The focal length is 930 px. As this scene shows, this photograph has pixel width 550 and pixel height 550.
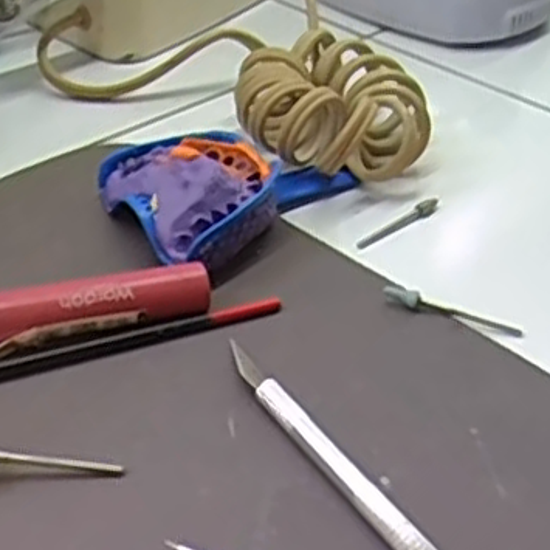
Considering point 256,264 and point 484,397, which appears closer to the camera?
point 484,397

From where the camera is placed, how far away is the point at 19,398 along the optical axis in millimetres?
287

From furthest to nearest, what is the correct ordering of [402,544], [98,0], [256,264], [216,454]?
[98,0] → [256,264] → [216,454] → [402,544]

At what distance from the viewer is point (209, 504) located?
0.257 metres

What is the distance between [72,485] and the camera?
26.1cm

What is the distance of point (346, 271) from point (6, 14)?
199 mm

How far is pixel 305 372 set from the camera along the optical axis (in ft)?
0.970

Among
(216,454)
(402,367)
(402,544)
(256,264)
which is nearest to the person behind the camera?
(402,544)

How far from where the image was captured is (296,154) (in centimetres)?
39.3

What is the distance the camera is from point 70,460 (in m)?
0.266

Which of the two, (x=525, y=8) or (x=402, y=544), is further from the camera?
(x=525, y=8)

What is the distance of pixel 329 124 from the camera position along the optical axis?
388 mm

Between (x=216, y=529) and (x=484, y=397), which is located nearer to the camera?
(x=216, y=529)

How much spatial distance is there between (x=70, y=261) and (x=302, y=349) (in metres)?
0.096

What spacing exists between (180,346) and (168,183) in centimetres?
6.9

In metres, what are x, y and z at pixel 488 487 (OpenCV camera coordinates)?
(0.060, 0.060, 0.263)

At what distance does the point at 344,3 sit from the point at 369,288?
0.266 m

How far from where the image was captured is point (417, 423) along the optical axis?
0.279 meters

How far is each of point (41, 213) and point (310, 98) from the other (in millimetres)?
116

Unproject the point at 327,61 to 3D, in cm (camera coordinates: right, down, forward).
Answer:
(2.5, -10.1, 43.5)

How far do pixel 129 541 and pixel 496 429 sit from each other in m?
0.111

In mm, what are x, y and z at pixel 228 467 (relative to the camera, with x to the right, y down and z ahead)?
(-13, 54, 267)

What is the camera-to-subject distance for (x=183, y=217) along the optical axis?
336 mm
